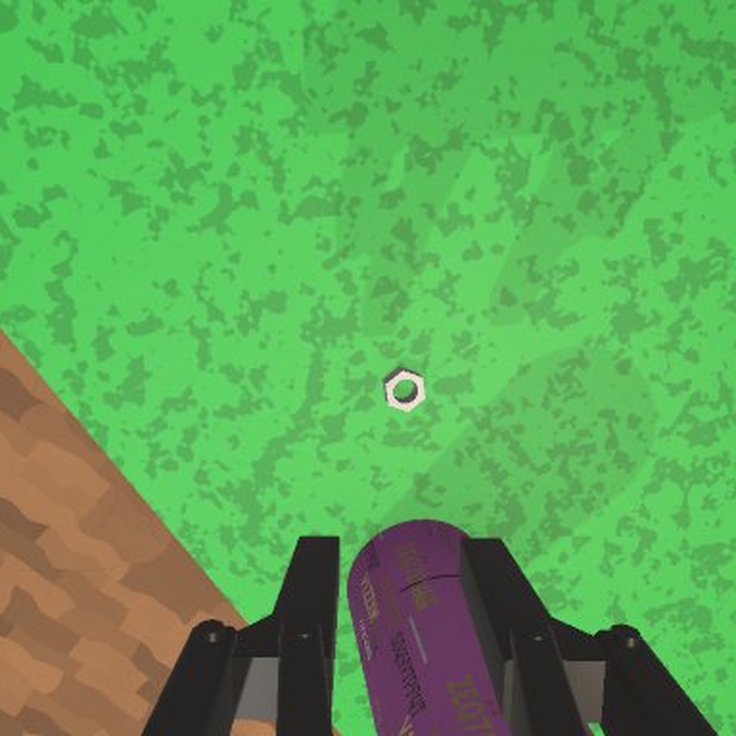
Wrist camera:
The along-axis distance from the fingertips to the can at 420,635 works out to 1.0 inches.
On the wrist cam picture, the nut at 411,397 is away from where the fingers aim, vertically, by 0.8 inches up.
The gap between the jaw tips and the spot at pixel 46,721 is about 7.1 inches.
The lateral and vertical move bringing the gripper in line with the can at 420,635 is 0.3 inches to the right and 1.3 inches down.
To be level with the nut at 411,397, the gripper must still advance 3.2 inches.
